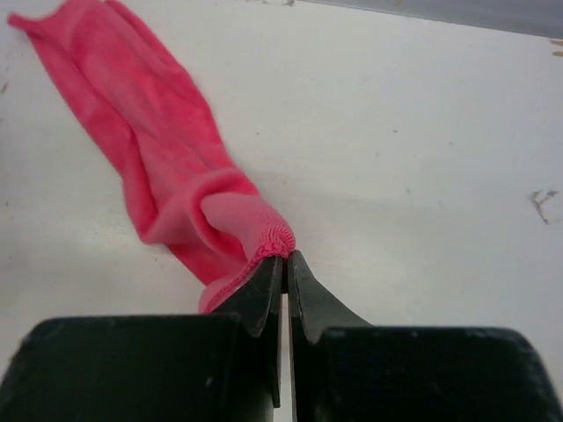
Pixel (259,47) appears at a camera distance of 46.3 cm.
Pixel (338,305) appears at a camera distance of 8.9 cm.
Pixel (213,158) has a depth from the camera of 40.3 cm.
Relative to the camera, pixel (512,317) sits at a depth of 40.1 cm.
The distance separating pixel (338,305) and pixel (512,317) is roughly 41.1 cm.
